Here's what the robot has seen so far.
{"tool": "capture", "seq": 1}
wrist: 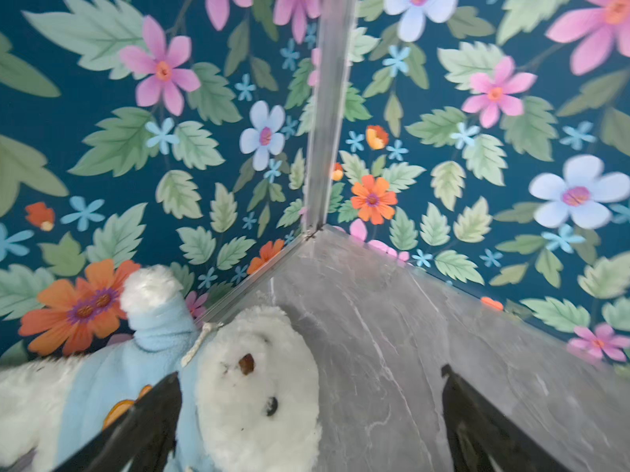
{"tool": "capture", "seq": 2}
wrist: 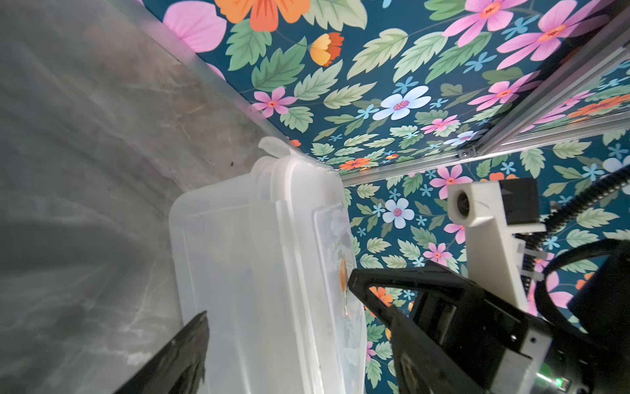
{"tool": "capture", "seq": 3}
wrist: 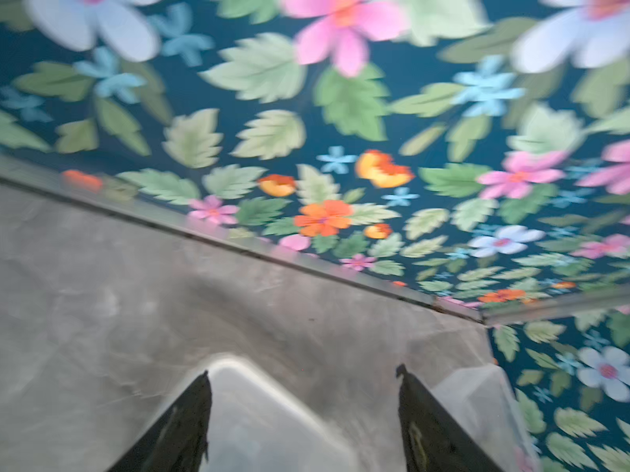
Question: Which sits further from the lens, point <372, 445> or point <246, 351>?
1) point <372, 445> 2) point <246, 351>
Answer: 1)

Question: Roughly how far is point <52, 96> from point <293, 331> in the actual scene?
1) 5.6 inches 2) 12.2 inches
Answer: 2)

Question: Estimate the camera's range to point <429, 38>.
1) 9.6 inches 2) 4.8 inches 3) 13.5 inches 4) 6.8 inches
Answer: 4)

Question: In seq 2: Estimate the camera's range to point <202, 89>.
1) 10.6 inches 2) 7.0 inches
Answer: 2)

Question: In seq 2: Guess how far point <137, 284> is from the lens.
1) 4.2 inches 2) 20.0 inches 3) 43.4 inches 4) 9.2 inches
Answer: 1)

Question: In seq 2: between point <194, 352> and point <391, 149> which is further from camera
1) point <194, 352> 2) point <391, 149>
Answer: 2)

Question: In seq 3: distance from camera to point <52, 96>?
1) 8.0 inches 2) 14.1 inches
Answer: 1)

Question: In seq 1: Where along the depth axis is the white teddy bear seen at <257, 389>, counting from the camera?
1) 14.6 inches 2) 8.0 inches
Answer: 2)

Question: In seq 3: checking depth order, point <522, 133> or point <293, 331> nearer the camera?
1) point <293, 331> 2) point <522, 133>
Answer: 2)

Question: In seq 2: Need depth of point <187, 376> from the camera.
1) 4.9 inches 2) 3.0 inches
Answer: 2)

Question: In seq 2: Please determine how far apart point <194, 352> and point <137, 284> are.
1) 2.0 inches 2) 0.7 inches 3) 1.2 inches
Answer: 1)

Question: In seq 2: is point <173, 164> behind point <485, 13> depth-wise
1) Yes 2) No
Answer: 2)

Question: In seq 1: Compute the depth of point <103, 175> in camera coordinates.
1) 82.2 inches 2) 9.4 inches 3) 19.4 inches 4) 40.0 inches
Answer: 2)

